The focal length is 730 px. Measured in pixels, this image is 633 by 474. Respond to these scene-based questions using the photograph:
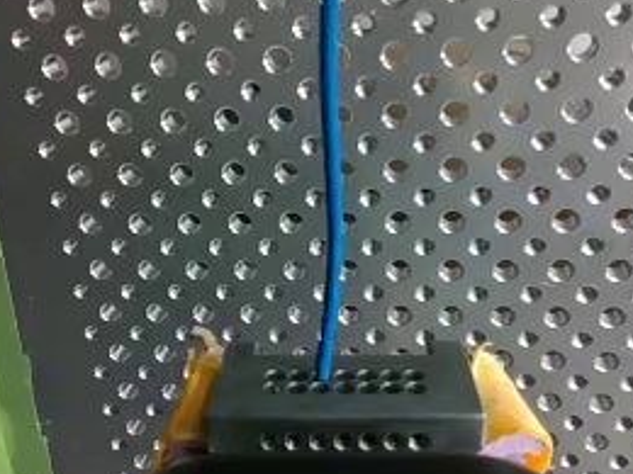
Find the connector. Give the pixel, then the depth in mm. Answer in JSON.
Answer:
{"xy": [344, 412], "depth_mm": 104}

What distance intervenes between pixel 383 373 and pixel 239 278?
182 mm

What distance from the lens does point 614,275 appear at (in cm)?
27.2

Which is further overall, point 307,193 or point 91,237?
point 91,237

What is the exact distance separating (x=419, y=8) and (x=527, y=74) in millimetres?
41

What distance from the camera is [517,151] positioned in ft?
0.839

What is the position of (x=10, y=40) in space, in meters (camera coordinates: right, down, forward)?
(-0.107, -0.069, 0.265)

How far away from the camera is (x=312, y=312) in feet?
0.962

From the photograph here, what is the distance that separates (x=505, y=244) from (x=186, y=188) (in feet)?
0.397

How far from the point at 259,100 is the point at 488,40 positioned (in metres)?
0.080

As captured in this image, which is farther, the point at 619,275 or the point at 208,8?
the point at 619,275

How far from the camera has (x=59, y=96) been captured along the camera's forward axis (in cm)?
27.0

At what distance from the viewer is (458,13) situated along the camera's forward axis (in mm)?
240

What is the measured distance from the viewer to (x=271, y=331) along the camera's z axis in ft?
0.994

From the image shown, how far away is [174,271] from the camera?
0.294 meters

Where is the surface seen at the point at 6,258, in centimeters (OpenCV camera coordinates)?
(-12.6, 0.9, 30.3)

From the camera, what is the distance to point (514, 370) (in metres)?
0.292
